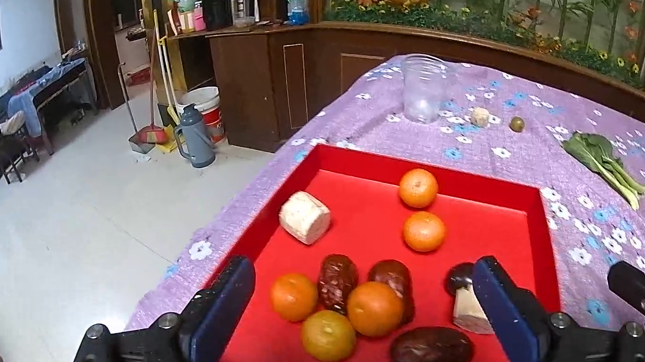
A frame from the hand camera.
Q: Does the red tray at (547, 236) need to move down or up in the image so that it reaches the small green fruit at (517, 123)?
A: up
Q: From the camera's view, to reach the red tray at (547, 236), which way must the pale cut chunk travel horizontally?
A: right
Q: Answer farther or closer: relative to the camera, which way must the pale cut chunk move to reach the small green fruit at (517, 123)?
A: farther
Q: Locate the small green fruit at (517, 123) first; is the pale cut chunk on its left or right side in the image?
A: left
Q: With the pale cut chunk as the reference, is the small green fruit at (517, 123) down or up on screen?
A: up
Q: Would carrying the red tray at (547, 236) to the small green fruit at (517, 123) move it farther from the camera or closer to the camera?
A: farther
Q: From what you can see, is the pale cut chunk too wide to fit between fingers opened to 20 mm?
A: yes
